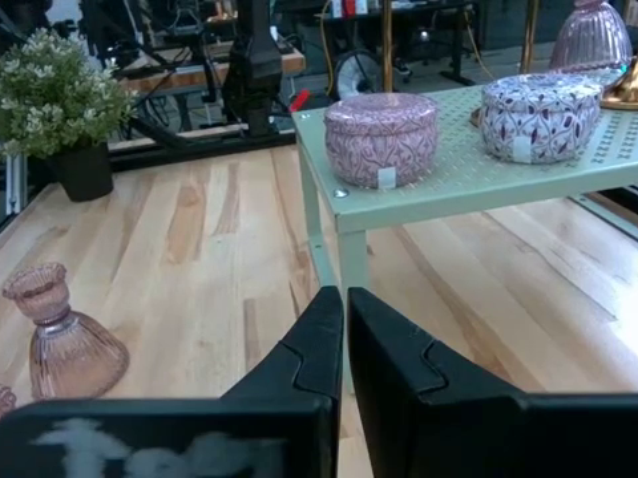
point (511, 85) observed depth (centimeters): 24.6
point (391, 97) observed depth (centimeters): 24.8
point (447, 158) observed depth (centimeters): 26.8
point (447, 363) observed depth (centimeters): 6.9
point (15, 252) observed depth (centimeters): 50.0
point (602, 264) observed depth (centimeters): 37.9
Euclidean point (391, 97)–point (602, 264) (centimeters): 26.4
